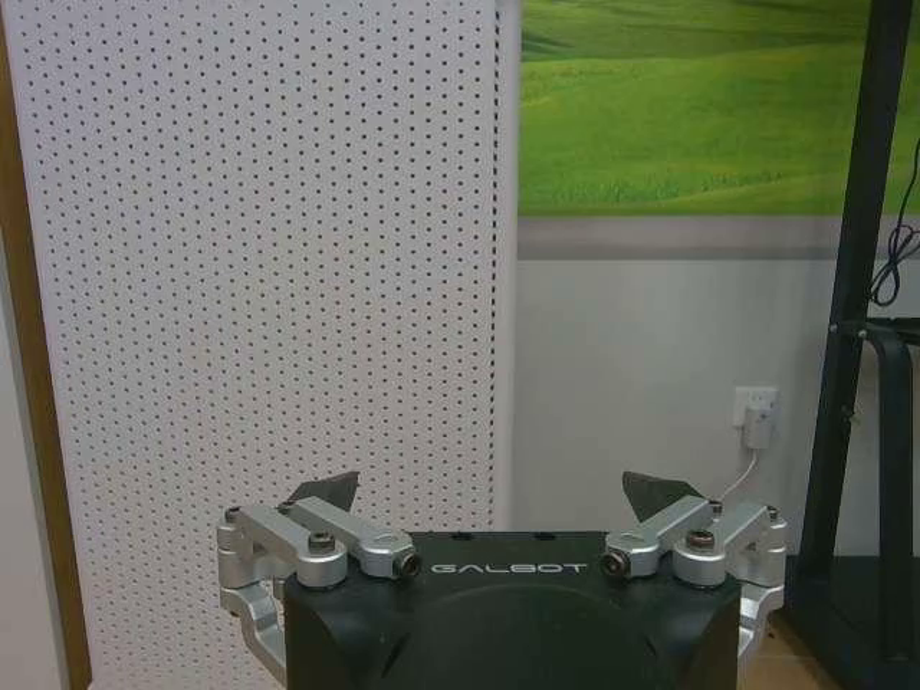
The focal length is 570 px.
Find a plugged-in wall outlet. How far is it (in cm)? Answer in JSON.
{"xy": [749, 396], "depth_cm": 115.1}
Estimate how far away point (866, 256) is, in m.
0.956
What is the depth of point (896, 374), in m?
0.874
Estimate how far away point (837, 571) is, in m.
1.109
